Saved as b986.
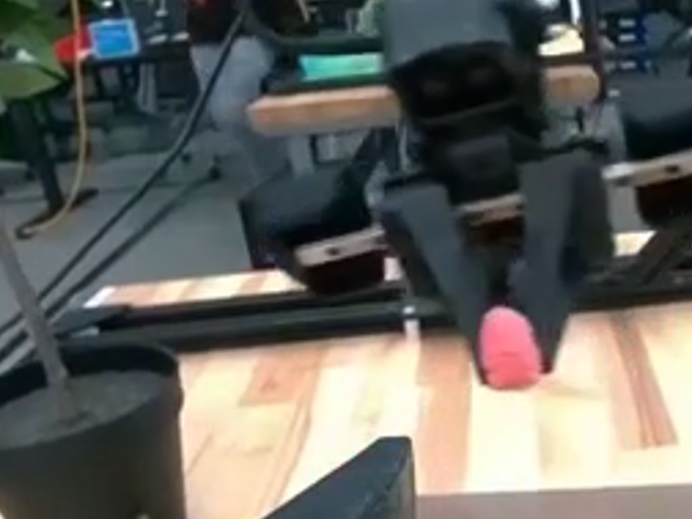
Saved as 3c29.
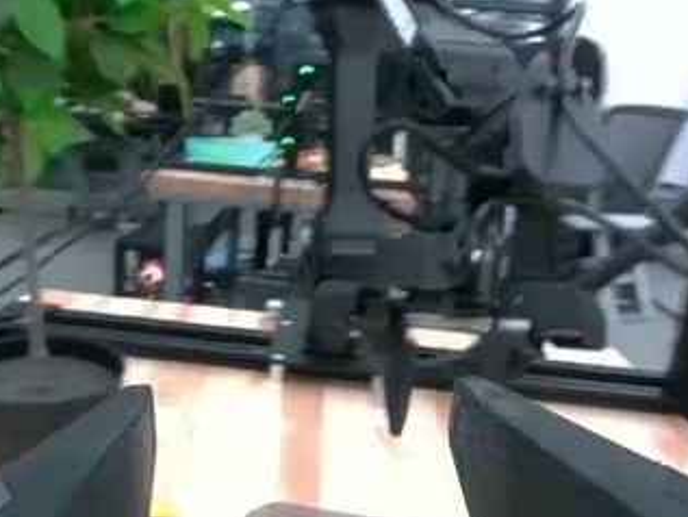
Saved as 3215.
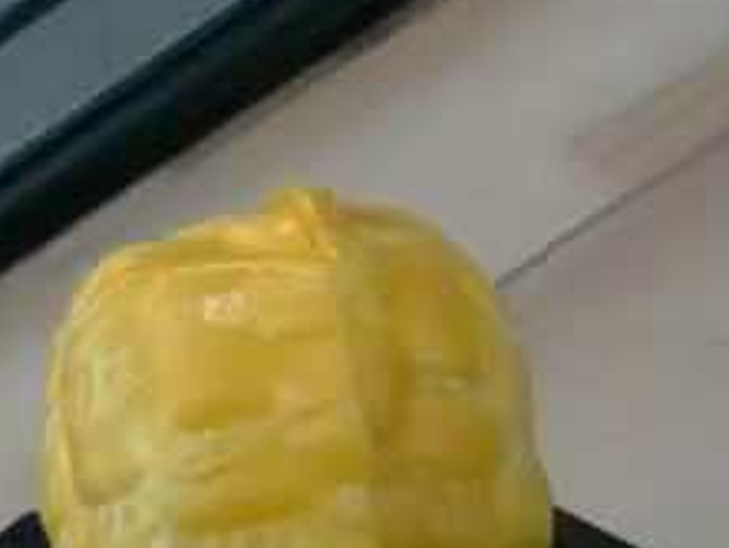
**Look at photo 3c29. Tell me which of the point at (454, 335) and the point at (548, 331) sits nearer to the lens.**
point at (548, 331)

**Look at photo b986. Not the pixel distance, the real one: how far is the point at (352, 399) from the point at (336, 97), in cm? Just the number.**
165.1

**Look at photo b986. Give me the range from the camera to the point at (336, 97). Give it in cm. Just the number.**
225.2

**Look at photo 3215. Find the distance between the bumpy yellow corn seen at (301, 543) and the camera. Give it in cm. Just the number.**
8.1

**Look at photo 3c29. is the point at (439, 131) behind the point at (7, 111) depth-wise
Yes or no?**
yes

